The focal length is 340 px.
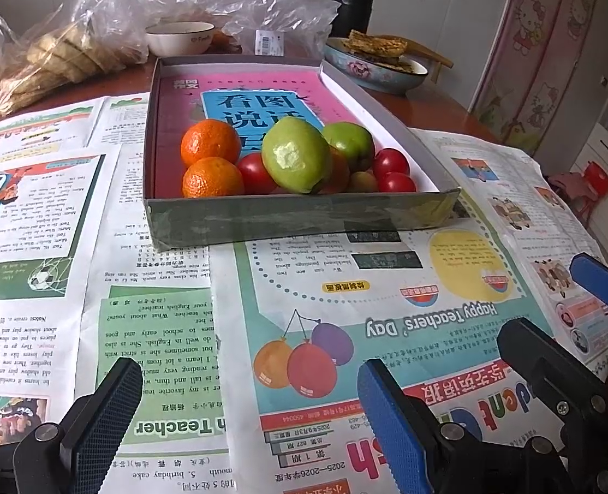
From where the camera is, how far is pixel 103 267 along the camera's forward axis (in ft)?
0.586

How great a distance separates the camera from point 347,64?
0.465 m

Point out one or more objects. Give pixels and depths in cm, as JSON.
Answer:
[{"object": "white bowl", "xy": [178, 37], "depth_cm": 40.4}, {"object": "large green apple", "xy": [296, 156], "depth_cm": 18.3}, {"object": "newspaper-covered table", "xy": [162, 326], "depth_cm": 16.1}, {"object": "shallow cardboard box", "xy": [304, 222], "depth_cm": 21.7}]

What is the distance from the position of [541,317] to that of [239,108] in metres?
0.349

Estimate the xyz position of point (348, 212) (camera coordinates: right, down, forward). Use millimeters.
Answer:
(29, -22, 219)

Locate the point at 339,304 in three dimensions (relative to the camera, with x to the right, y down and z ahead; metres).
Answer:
(0.021, 0.033, 0.195)

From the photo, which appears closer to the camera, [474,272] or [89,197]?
[89,197]

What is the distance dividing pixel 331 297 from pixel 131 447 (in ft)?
0.447

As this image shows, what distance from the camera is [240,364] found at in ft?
0.518

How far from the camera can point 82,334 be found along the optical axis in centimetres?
14.7

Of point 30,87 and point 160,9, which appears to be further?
point 160,9

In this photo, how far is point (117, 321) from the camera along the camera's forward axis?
15.7 cm

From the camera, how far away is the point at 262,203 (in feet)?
0.626

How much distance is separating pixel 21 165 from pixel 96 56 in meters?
0.233

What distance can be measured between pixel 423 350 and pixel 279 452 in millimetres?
103

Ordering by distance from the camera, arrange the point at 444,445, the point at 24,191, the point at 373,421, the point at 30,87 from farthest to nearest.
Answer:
the point at 30,87 > the point at 24,191 > the point at 373,421 > the point at 444,445

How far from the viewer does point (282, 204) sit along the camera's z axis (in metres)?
0.196

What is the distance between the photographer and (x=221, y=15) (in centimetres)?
36.6
